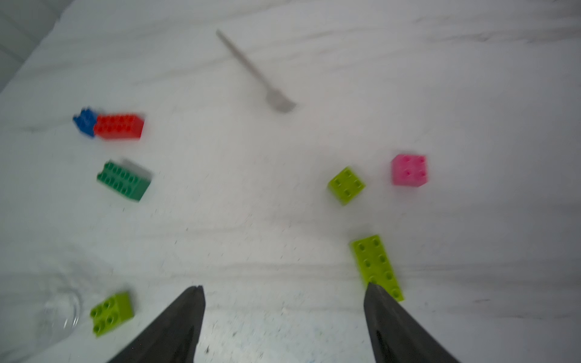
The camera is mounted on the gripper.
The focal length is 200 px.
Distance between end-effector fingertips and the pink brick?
around 0.223 meters

